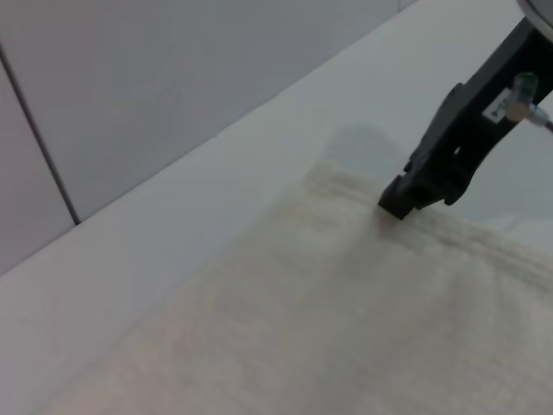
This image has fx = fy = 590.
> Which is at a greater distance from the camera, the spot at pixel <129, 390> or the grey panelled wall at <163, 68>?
grey panelled wall at <163, 68>
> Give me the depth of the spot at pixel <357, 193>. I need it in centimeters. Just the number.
41.5
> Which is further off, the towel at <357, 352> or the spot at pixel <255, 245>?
spot at pixel <255, 245>
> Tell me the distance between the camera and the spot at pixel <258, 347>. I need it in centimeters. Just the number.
32.9
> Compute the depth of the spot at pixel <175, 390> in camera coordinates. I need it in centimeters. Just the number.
31.6
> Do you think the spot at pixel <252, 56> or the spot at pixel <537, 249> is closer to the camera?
spot at pixel <537, 249>
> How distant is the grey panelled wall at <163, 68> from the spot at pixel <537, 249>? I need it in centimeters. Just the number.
27.5
